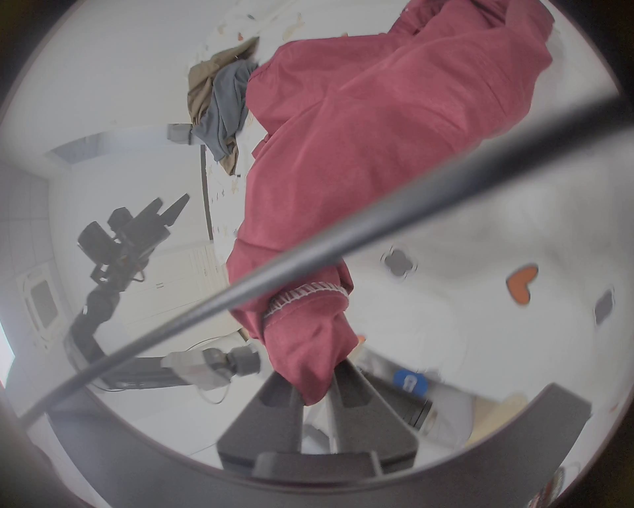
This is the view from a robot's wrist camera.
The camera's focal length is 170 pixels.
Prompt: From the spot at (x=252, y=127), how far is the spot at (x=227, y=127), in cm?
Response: 9.8

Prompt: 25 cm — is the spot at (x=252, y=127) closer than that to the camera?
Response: Nope

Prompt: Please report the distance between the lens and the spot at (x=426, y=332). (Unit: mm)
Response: 193

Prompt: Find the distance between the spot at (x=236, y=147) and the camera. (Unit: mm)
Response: 467

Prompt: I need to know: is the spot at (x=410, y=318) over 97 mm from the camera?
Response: Yep

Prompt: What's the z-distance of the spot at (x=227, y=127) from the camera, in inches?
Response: 15.8

